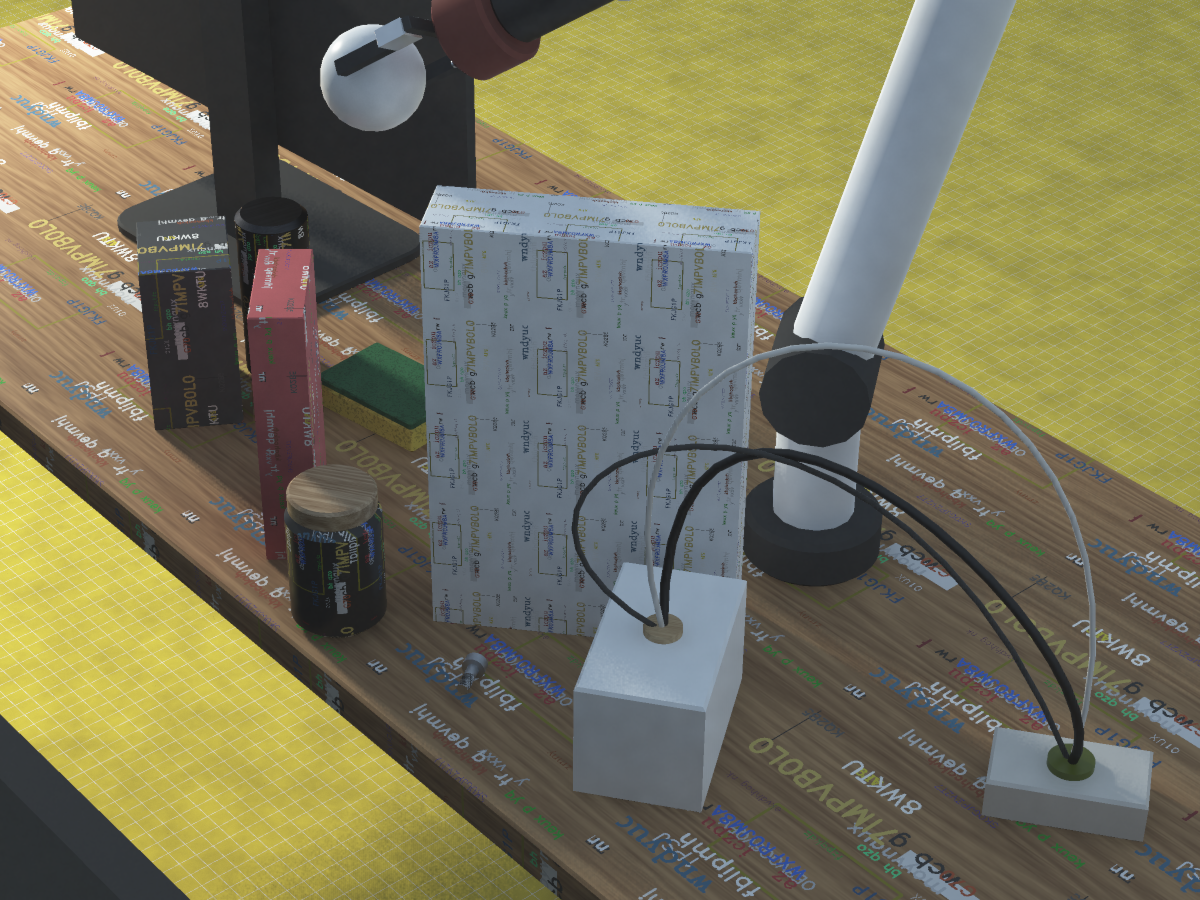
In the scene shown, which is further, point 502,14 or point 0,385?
point 0,385

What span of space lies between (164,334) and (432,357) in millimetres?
329

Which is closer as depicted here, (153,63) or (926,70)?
(926,70)

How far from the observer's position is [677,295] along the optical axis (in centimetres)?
147.2

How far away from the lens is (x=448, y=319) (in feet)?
4.939

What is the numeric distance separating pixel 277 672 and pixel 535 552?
3.820ft

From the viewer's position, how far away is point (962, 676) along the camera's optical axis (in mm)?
1596

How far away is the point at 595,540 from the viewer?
5.188 ft

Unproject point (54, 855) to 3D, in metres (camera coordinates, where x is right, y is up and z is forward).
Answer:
(-0.214, -0.159, 0.981)

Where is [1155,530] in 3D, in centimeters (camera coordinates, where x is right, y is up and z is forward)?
(38.4, -5.6, 173.0)

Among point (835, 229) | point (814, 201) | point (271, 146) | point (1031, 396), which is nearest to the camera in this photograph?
point (835, 229)

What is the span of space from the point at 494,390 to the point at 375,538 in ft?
0.447

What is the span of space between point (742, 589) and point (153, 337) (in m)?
0.498

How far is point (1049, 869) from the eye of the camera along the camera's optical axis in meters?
1.451

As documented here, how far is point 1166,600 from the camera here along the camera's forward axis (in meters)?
1.664

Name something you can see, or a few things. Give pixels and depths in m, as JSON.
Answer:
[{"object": "monitor", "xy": [287, 108], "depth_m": 1.955}]

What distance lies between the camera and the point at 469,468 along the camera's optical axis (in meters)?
1.565

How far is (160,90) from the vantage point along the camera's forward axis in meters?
2.282
